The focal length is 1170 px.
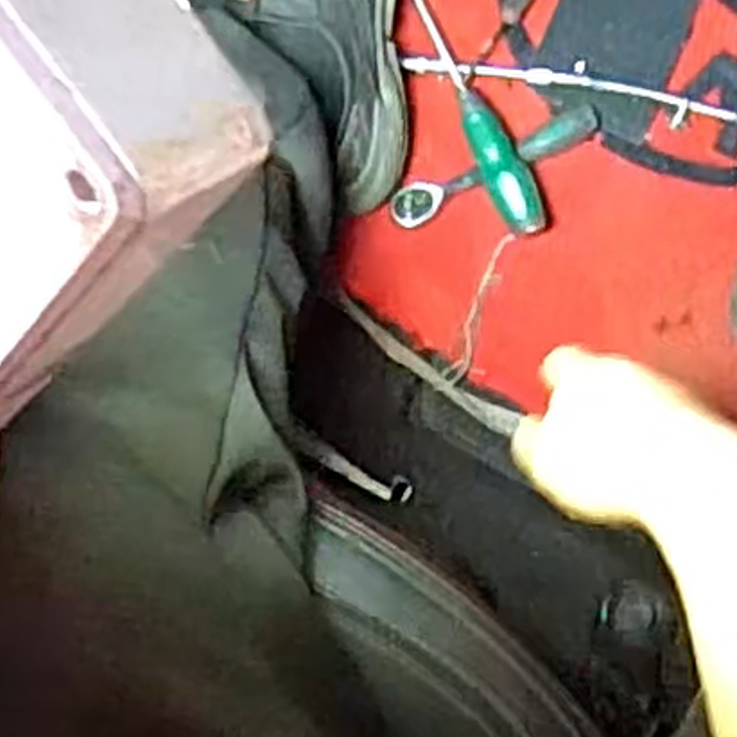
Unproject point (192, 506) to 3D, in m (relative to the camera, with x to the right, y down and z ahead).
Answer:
(-0.065, 0.051, 0.447)

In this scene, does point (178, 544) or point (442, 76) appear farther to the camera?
point (442, 76)

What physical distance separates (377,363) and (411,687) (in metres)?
0.322

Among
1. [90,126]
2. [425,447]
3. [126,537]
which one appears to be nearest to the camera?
[90,126]

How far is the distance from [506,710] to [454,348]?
33.2cm

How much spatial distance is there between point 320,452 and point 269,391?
0.228 meters

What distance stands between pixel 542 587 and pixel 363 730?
0.271 metres

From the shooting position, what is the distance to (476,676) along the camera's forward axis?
518 millimetres

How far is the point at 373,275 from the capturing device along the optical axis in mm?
800

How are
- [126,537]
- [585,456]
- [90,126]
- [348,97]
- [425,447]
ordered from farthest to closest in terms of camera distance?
[425,447]
[348,97]
[585,456]
[126,537]
[90,126]

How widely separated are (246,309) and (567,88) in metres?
0.411

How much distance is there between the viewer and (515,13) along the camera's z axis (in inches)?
31.75

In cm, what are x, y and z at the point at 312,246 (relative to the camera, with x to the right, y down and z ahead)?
(-3.0, -6.8, 65.1)

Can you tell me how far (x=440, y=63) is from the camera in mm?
795

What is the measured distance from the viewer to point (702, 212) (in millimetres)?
825

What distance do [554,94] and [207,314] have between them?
43.6 centimetres

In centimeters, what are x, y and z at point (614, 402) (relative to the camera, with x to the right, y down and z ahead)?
(11.1, 1.5, 52.0)

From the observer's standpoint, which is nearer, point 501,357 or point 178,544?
point 178,544

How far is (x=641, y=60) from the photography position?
31.92 inches

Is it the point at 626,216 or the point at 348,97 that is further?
the point at 626,216

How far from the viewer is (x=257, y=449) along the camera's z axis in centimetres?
47.2

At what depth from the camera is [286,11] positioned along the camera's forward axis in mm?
669

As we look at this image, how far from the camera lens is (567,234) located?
80.4 centimetres
